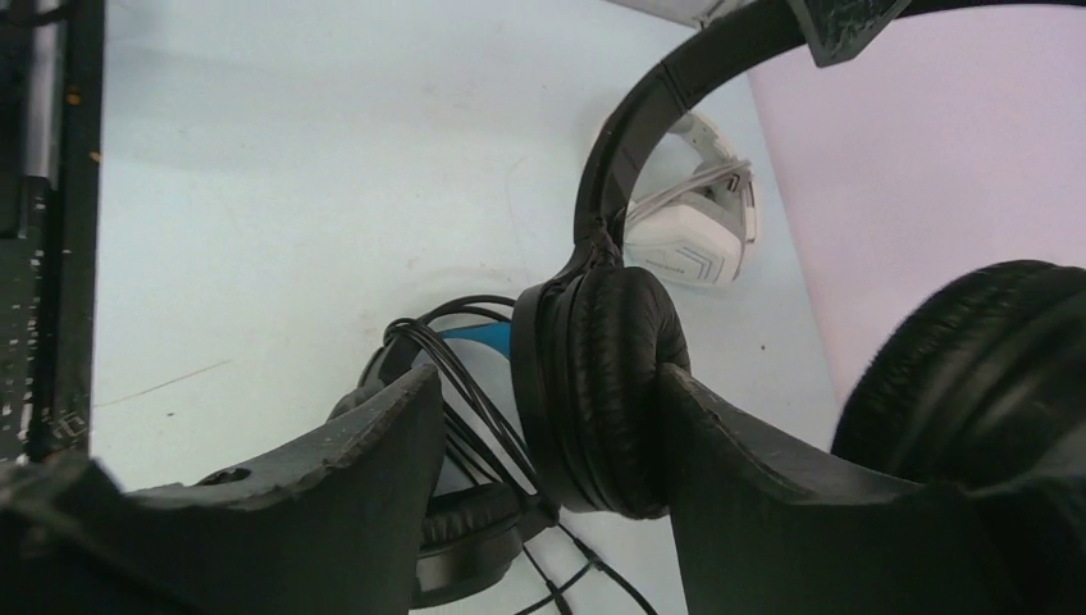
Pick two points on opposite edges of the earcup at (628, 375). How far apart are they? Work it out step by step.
Physical size ≈ 6.3 cm
Opposite edges: (628, 268), (628, 515)
Size in pixels = 515 - 268 = 247 px
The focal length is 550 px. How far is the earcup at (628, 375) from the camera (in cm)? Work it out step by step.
Distance = focal length · physical size / size in pixels = 550 · 6.3 / 247 = 14.0 cm
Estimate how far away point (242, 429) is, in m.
0.362
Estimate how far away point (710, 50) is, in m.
0.182
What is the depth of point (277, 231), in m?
0.406
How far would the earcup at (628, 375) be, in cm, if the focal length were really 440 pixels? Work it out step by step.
Distance = focal length · physical size / size in pixels = 440 · 6.3 / 247 = 11.2 cm
